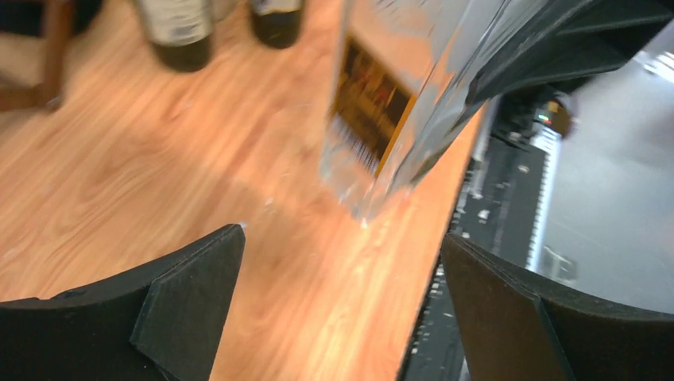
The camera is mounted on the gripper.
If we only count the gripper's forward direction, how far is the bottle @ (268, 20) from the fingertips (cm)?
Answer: About 34.5 centimeters, forward only.
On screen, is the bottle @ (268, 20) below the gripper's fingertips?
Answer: No.
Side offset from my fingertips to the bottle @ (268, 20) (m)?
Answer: That's 0.097 meters left.
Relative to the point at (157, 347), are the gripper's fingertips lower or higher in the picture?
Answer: In the picture, the gripper's fingertips appear higher than the point at (157, 347).
